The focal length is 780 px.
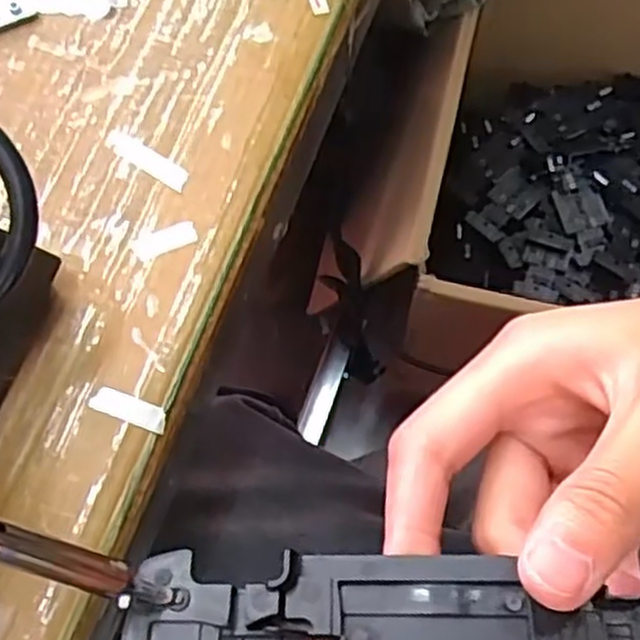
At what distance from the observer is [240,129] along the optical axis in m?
0.218

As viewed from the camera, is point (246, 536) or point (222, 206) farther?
point (246, 536)

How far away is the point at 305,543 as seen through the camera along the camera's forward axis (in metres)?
0.375

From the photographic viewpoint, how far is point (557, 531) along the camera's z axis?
16.5 centimetres

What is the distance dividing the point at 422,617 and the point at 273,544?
20.9 cm

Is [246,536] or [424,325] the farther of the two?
[424,325]

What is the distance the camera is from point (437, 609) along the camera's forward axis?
6.92 inches

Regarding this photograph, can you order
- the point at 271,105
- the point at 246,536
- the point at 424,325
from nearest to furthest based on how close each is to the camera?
the point at 271,105 < the point at 246,536 < the point at 424,325

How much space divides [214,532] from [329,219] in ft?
1.587

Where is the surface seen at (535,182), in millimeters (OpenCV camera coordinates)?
(242, -154, 885)

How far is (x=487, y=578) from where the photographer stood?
0.580ft

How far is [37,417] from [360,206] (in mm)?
652

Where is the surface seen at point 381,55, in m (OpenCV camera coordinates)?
(0.057, -0.247, 0.732)

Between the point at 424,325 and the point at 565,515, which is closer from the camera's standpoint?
the point at 565,515

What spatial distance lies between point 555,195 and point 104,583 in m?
0.797

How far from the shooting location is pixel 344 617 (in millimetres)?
176

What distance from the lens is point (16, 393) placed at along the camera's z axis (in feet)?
0.629

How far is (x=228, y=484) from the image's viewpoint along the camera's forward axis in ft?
1.305

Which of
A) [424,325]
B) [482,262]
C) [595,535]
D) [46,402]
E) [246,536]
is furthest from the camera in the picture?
[482,262]

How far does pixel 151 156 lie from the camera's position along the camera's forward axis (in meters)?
0.213

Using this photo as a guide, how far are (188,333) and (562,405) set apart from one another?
95mm

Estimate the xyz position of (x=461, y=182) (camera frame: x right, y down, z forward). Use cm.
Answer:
(16.4, -16.0, 91.4)

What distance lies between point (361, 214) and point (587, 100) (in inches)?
12.91
